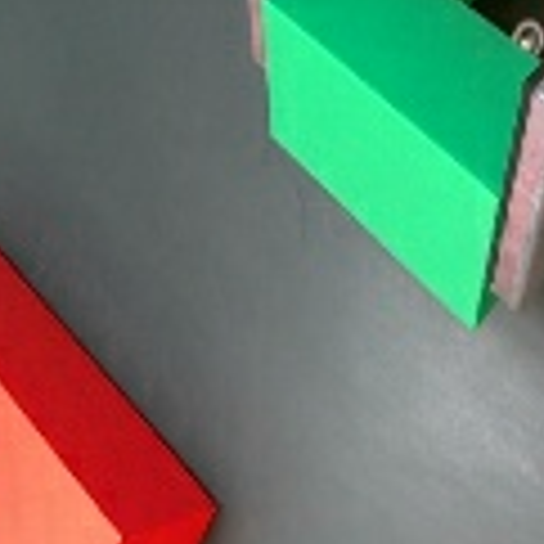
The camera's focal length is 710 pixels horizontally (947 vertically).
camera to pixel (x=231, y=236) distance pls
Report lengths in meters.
Approximately 0.259 meters.
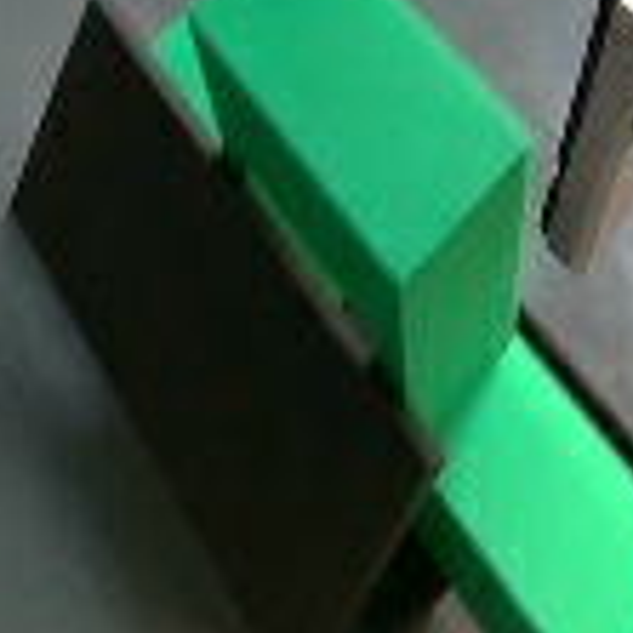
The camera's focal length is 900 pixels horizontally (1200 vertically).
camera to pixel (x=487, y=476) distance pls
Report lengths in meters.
Approximately 0.185 meters.
